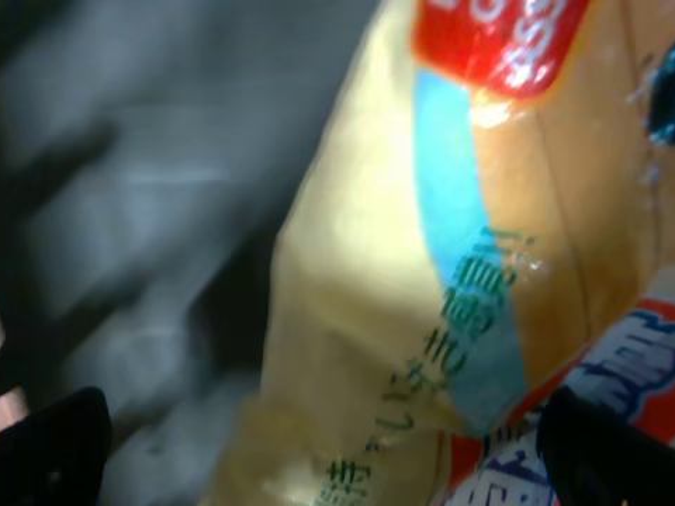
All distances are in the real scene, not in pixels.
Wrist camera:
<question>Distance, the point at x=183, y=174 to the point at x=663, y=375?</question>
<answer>Roughly 93 mm.</answer>
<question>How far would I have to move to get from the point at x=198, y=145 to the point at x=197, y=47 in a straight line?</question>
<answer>Roughly 18 mm.</answer>
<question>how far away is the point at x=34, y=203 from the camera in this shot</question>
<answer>Roughly 91 mm.</answer>
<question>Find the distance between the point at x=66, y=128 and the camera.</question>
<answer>Roughly 88 mm.</answer>
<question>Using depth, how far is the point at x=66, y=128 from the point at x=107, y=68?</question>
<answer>Roughly 15 mm.</answer>
